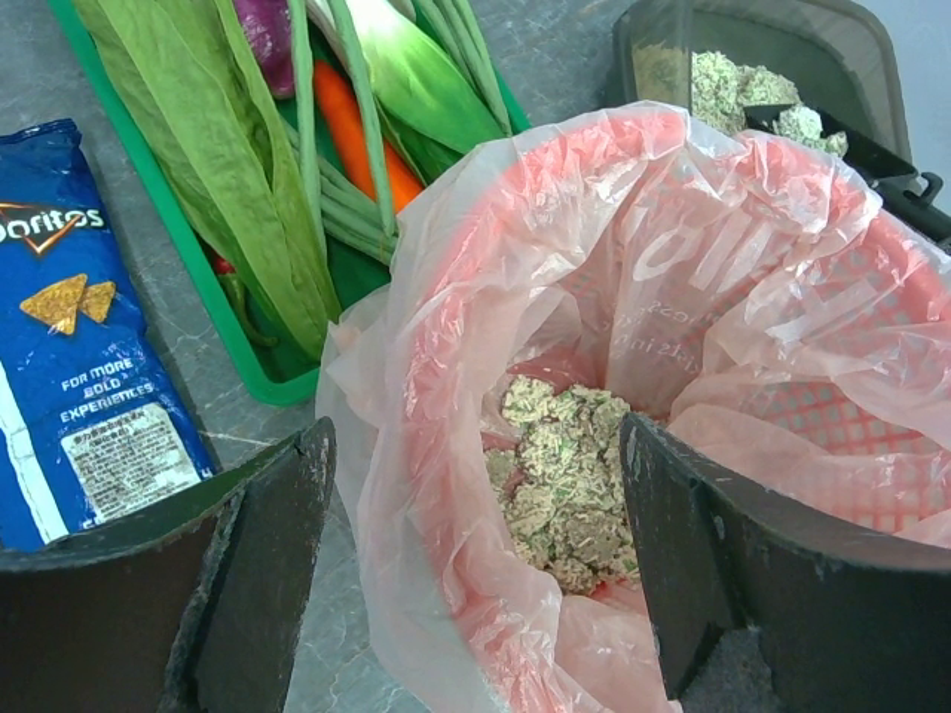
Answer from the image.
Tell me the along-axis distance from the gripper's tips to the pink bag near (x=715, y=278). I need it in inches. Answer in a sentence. Projected onto the approach axis, the distance from the fingertips to the pink bag near (x=715, y=278) comes to 5.4 in.
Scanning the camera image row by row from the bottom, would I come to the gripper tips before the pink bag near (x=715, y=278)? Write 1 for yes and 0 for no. 1.
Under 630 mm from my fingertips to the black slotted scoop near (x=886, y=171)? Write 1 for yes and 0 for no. 1
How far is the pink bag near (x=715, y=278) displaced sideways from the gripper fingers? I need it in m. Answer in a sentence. The sideways correction needed to align the end effector with the pink bag near (x=715, y=278) is 0.119 m to the right.
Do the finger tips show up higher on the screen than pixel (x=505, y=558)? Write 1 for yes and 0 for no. 1.
